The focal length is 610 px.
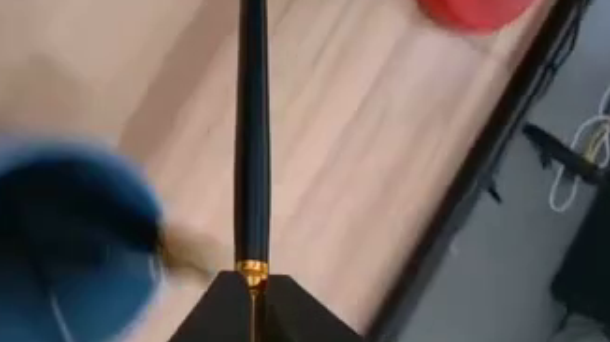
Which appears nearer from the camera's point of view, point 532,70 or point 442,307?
point 532,70

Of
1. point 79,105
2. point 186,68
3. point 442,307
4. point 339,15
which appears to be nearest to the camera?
point 79,105

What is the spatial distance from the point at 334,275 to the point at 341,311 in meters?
0.04

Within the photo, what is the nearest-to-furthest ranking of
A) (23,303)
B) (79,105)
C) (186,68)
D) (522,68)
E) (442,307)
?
(23,303) → (79,105) → (186,68) → (522,68) → (442,307)

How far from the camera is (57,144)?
30.7 centimetres

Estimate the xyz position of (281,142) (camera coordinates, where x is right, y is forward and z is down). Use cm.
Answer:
(-1.7, 40.6, -1.8)

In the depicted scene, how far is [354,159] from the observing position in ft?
1.49

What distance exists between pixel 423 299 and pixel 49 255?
35.1cm

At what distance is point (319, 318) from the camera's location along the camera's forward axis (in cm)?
8.7

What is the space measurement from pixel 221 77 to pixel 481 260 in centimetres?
186.6

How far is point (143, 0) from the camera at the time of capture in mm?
323

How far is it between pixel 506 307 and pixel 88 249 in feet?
7.27

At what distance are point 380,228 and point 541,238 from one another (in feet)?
6.49

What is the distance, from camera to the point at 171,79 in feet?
1.13

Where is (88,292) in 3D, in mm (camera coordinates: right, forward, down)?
(-85, 226, 48)

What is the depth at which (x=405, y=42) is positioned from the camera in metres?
0.46

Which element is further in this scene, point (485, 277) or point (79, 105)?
point (485, 277)

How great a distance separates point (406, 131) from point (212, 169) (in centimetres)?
17.4

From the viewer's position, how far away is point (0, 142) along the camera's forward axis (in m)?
0.29

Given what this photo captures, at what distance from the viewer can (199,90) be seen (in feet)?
1.17

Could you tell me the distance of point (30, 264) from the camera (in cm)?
23.7

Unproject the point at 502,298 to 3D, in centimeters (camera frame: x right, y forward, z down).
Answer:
(67.2, 222.8, 44.4)

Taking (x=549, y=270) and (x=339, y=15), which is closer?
(x=339, y=15)
